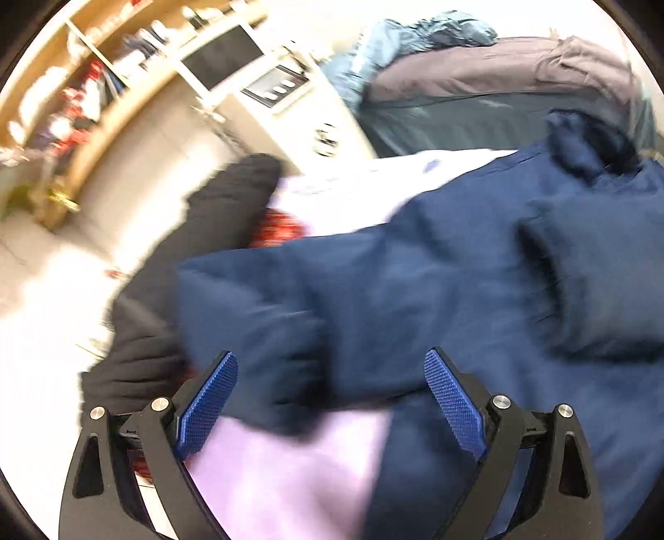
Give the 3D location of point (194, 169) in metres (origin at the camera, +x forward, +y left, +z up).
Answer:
(1.193, 0.777, 0.615)

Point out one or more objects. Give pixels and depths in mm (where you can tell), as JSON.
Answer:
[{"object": "dark garment", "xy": [216, 233], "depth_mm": 315}, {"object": "pale lilac sheet", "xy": [291, 470]}]

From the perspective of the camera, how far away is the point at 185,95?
939mm

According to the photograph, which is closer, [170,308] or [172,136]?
[170,308]

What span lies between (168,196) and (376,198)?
131.7 centimetres

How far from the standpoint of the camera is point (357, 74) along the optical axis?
2.972ft

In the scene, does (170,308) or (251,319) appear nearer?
(251,319)

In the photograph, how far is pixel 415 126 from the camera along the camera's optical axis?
3.096ft

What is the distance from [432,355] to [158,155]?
1.54 metres

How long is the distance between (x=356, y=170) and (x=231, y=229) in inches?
10.48

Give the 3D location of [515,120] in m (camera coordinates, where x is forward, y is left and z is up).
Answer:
(0.534, -0.594, 0.506)

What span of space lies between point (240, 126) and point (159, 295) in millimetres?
824

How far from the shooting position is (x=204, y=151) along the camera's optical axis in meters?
1.18

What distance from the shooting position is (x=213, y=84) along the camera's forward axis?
75.4 cm

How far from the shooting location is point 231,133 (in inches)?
34.42

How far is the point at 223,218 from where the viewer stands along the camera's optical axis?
0.33 metres

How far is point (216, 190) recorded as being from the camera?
1.102ft

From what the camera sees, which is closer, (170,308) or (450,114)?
(170,308)
